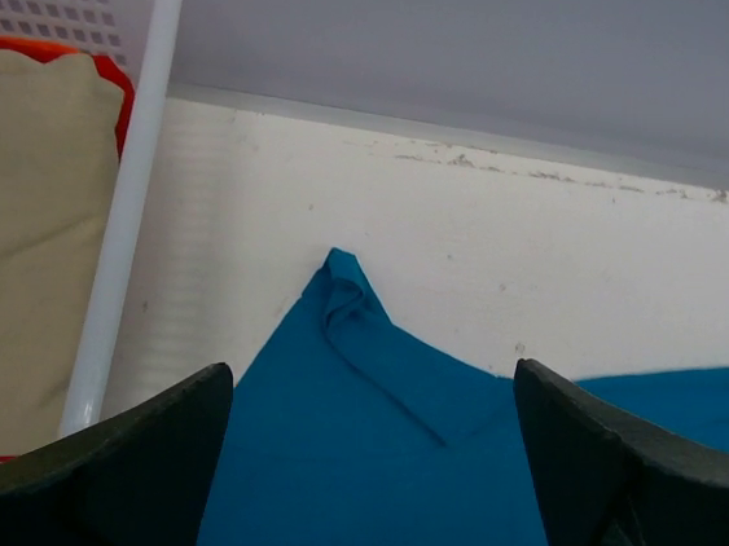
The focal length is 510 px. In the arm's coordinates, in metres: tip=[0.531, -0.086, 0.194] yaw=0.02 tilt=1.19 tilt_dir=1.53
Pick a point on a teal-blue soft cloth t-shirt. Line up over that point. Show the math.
Teal-blue soft cloth t-shirt: pixel (372, 474)
Where the gripper would land: (339, 422)
Offset right in the image ≈ 0.021 m
Offset up in the image ≈ -0.031 m
Image right, in the arm's axes = (cos(yaw), sin(yaw)) = (cos(0.02), sin(0.02)) = (1.000, 0.020)
Image up, in the arm's axes = (-sin(yaw), cos(yaw)) = (-0.020, 1.000)
Move = offset right · image right + offset up · image up = 0.021 · (1.000, 0.020) + (-0.031) · (-0.020, 1.000) = (0.022, -0.031) m
Goal = tip + move = (0.531, -0.086) + (0.022, -0.031) = (0.553, -0.117) m
Distance to move = √(0.022² + (-0.031)²) = 0.038 m
Lined up already (within 0.02 m)? 0.038 ≥ 0.02, so no
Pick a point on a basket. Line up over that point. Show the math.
Basket: pixel (115, 14)
Where the gripper would land: (339, 422)
Offset right in the image ≈ -0.137 m
Offset up in the image ≈ 0.208 m
Image right, in the arm's axes = (cos(yaw), sin(yaw)) = (cos(0.02), sin(0.02)) = (1.000, 0.020)
Image up, in the arm's axes = (-sin(yaw), cos(yaw)) = (-0.020, 1.000)
Move = offset right · image right + offset up · image up = -0.137 · (1.000, 0.020) + 0.208 · (-0.020, 1.000) = (-0.141, 0.205) m
Goal = tip + move = (0.531, -0.086) + (-0.141, 0.205) = (0.390, 0.119) m
Distance to move = √((-0.141)² + 0.205²) = 0.249 m
Lined up already (within 0.02 m)? 0.249 ≥ 0.02, so no
